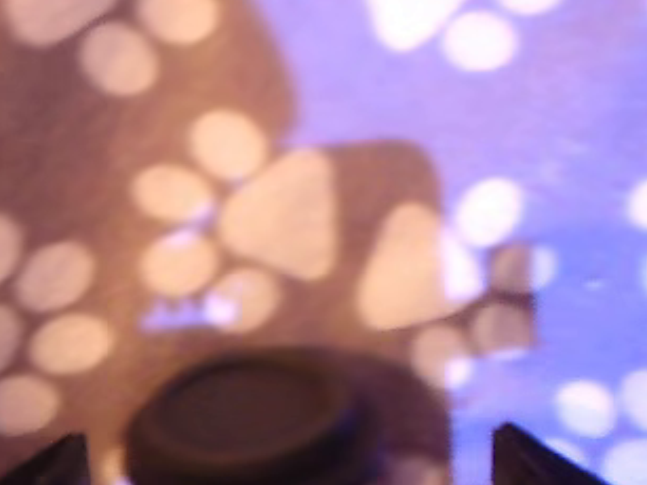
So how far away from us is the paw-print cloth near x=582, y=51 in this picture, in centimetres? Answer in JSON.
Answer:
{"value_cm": 15.4}
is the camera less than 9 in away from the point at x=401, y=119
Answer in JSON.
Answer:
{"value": true}
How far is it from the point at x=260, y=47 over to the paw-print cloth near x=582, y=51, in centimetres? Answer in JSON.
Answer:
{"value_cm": 5.2}
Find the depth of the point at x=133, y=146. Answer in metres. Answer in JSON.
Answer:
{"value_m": 0.139}
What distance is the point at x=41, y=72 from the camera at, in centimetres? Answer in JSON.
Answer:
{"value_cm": 13.3}
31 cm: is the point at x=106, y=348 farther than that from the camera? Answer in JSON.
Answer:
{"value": false}
